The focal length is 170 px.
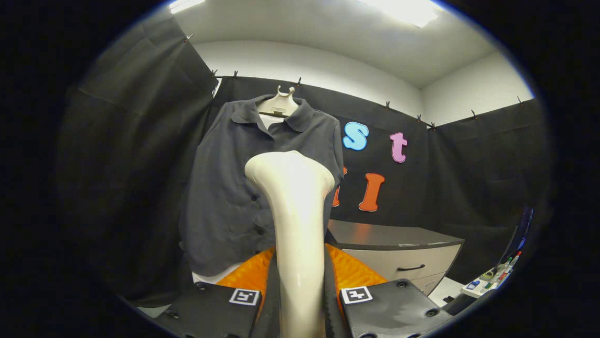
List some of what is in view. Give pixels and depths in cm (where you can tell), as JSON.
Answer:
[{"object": "pale hanger", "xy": [279, 104]}, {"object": "grey cabinet", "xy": [402, 253], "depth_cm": 37.3}, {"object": "dark grey shirt", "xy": [235, 190], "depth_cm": 44.6}]

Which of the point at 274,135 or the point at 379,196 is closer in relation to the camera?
the point at 274,135

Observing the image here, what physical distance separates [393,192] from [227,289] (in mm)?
1390

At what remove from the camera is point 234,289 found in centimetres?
6.1

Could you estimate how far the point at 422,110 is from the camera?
2147 millimetres

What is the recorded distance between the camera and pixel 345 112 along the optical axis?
1.325 m

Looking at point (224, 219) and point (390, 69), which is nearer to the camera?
point (224, 219)

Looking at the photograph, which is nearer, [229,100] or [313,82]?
[229,100]

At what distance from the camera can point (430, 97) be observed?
2.016 m

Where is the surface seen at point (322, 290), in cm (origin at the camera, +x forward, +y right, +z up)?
(8.1, 1.4, -8.7)

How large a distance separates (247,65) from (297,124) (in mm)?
2241

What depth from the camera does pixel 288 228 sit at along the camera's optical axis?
4.43 inches

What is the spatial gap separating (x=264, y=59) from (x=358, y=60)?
1.574 m

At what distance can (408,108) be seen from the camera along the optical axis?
82.87 inches

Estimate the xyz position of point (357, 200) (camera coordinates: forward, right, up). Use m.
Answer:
(1.174, 0.418, -0.263)

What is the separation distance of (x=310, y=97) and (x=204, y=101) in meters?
0.907

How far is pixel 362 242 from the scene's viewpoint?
0.386 metres

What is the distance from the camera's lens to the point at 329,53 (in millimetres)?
2202
